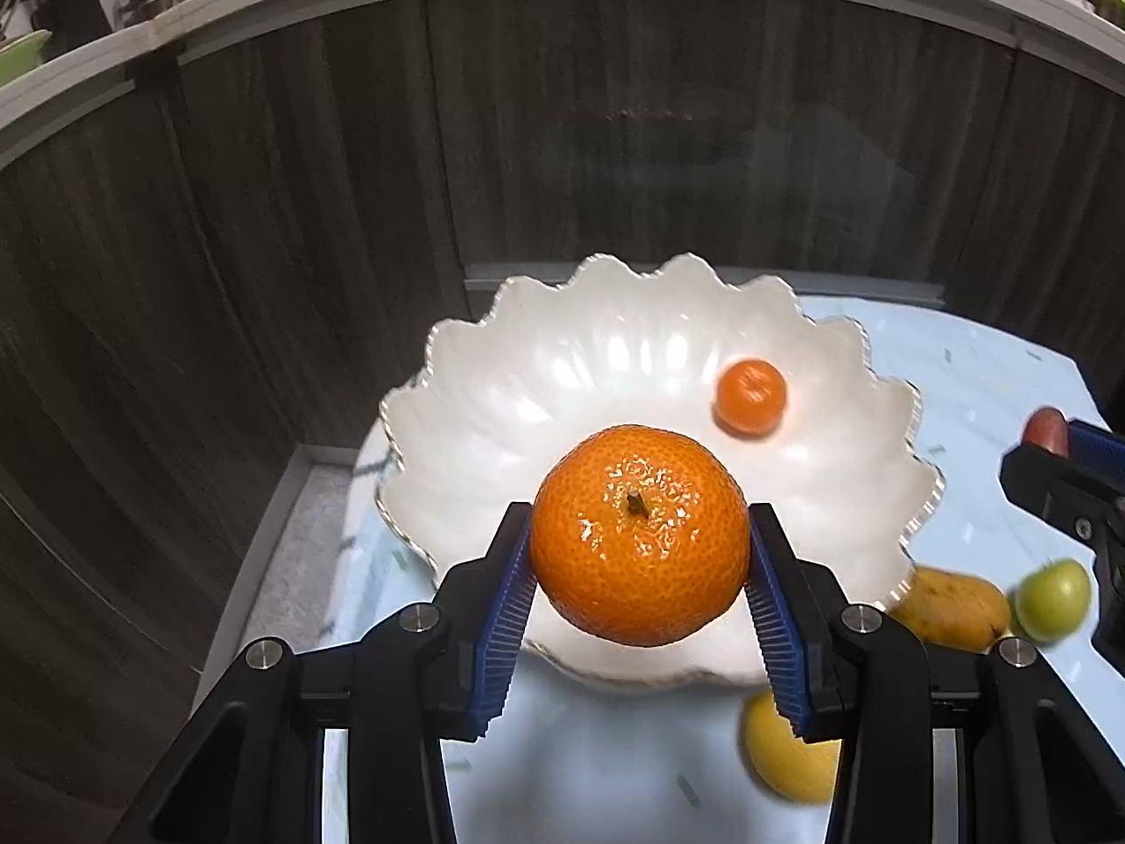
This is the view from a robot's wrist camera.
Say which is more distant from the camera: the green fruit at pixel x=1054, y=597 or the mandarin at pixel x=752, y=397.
mandarin
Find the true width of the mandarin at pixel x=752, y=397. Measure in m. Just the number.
0.046
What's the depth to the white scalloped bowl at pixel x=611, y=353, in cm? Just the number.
36.3
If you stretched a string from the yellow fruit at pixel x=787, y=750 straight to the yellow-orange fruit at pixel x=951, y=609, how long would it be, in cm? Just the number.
11.2
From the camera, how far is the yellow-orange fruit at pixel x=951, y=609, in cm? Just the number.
21.7
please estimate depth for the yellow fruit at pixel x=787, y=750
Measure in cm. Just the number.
16.6
